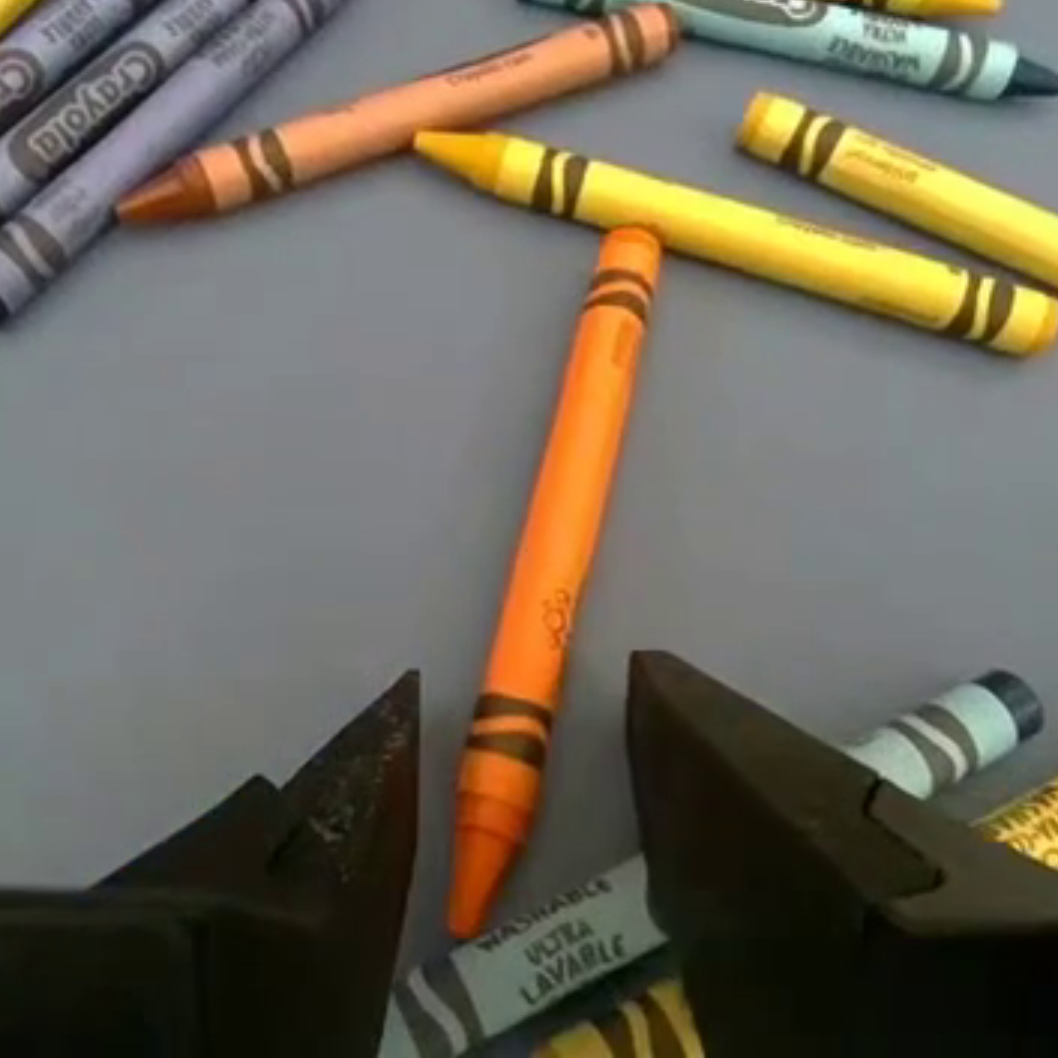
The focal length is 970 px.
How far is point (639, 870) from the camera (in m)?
0.105
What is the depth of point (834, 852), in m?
0.063
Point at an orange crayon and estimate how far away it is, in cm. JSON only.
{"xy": [505, 759], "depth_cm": 10.3}
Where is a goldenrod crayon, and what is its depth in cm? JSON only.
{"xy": [897, 283], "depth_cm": 13.4}
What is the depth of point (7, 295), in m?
0.127
